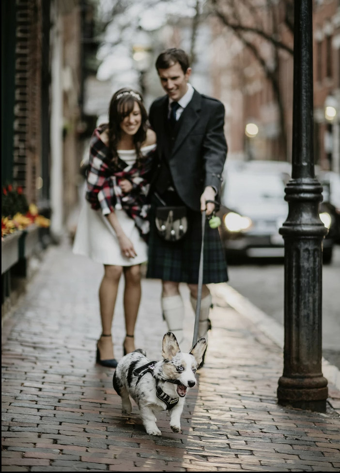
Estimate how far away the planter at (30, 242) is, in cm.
771.1
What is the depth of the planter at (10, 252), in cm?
645.7
